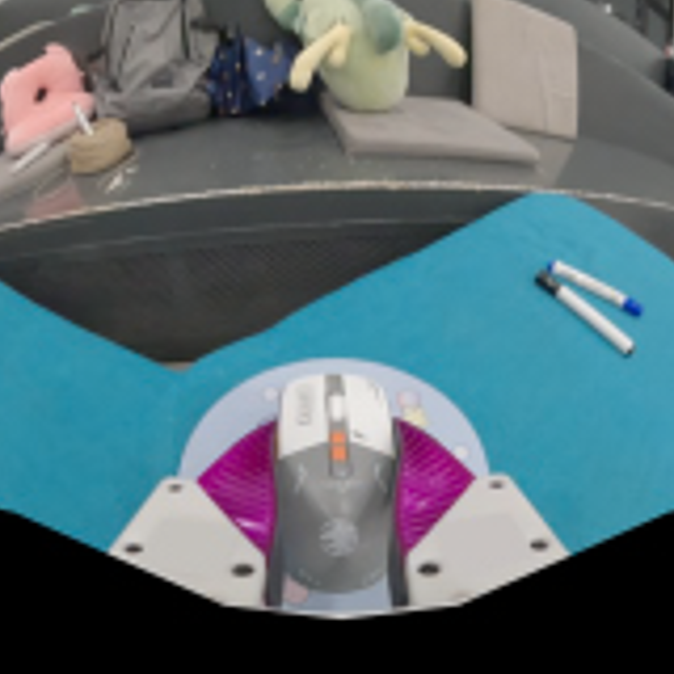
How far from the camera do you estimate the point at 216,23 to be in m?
0.602

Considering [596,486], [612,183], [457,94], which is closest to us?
[596,486]

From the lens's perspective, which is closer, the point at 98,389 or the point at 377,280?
the point at 98,389

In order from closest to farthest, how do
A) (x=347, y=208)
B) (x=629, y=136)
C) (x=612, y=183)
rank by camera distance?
(x=347, y=208) < (x=612, y=183) < (x=629, y=136)

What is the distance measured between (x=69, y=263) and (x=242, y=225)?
1.050ft

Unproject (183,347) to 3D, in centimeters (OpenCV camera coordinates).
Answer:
(-30.0, 2.7, 67.9)

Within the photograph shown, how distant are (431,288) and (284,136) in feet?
1.718

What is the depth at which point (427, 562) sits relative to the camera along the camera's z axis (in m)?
0.072

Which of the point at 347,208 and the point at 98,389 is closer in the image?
the point at 98,389

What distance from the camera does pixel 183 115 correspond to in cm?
70.2

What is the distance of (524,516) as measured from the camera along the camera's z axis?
0.082m

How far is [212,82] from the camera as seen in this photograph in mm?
688

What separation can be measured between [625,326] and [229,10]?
1.082 m

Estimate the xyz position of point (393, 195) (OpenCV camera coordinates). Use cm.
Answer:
(9.1, -22.2, 54.9)

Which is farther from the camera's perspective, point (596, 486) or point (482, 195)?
point (482, 195)

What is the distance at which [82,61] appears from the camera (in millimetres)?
606

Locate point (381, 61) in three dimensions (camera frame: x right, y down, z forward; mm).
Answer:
(91, -561, 599)

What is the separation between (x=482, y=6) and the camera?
26.92 inches

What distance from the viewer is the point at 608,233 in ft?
1.614

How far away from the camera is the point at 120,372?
0.270 metres

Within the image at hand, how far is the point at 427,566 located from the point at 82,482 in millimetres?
241

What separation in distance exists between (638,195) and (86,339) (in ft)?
3.825

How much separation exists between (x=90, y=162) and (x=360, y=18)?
0.613 m
